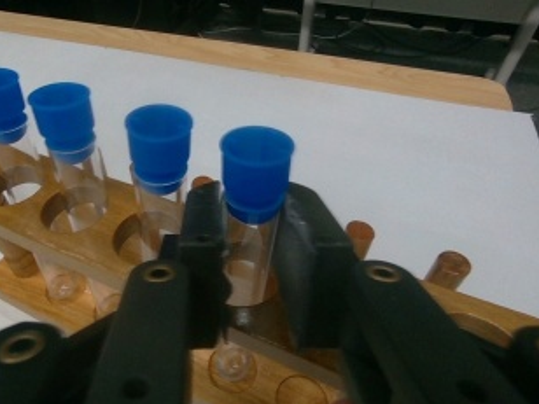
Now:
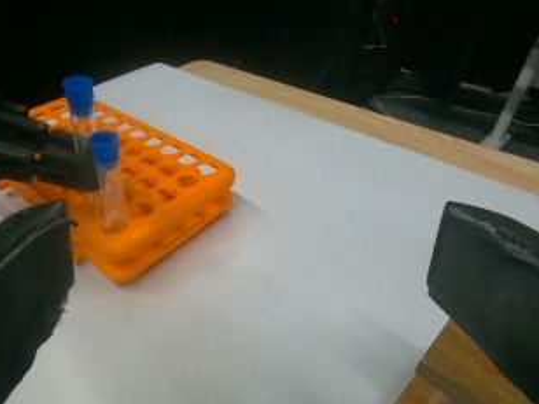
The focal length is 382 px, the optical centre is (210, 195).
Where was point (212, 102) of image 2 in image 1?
out of view
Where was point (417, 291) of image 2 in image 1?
hidden
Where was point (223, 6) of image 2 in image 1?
out of view
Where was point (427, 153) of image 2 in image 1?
[151, 53]
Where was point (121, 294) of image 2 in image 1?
out of view
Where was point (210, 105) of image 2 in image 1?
out of view
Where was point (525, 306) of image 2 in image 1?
on the gripper
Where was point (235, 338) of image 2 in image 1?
out of view
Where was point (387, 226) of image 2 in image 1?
hidden
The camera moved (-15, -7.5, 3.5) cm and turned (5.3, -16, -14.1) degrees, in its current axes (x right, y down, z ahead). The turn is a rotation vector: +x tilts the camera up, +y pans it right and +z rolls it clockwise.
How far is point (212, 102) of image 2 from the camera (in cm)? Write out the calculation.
Same point in image 1: out of view, so can't triangulate
Depth ≈ 51.0 cm
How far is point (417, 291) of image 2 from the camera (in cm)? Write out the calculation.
Same point in image 1: hidden, so can't triangulate
Depth ≈ 26.2 cm
